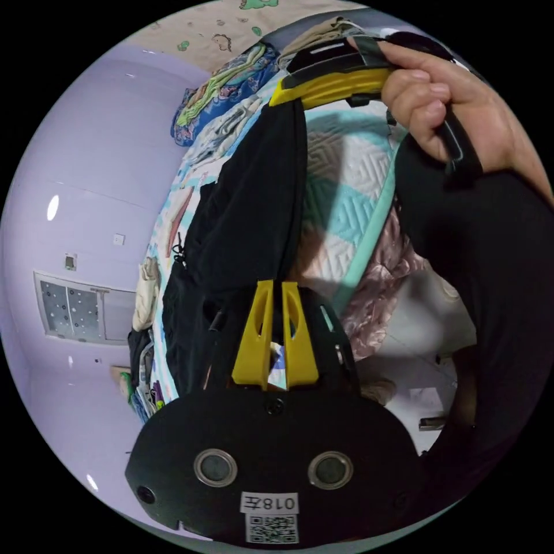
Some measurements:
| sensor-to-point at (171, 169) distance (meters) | 1.47 |
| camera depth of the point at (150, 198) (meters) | 1.51 |
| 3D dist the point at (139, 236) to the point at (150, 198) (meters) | 0.55 |
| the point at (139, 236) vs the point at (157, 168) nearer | point at (157, 168) |
